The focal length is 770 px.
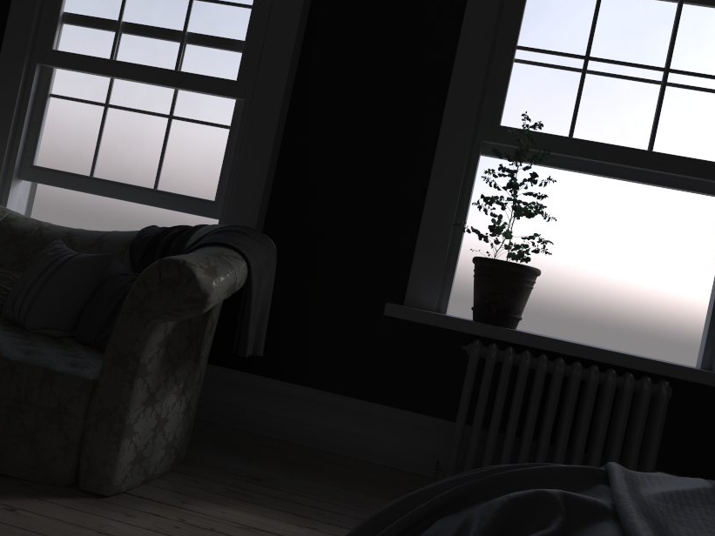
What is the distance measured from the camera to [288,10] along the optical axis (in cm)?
450

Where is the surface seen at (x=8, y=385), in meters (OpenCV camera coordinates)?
(-1.35, 0.45, 3.02)

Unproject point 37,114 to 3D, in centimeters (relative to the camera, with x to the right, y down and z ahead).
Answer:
(-199, -95, 486)

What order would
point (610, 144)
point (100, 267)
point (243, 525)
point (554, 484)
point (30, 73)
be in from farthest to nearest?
point (30, 73) > point (610, 144) > point (100, 267) > point (243, 525) > point (554, 484)

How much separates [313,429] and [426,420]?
655mm

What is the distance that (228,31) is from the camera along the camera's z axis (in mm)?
4627

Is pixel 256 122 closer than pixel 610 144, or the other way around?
pixel 610 144

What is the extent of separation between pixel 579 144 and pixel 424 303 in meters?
1.21

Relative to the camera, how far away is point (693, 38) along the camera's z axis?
412 cm

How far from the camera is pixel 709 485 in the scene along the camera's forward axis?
1.53 meters

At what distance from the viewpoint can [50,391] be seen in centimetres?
298

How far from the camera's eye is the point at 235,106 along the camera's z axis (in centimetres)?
462

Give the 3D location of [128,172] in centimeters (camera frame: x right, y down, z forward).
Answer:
(-140, -58, 476)

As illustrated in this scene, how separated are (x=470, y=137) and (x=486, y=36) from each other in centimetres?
57

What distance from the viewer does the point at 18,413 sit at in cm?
300

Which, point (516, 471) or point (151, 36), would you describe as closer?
point (516, 471)

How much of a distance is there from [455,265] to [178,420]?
5.69 feet

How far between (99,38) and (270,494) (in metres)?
3.02

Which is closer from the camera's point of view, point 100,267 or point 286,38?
point 100,267

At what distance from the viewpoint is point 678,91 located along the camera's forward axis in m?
4.12

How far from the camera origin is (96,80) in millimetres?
4831

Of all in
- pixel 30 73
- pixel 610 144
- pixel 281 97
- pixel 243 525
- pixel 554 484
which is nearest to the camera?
pixel 554 484

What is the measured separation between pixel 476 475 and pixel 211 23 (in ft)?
12.0
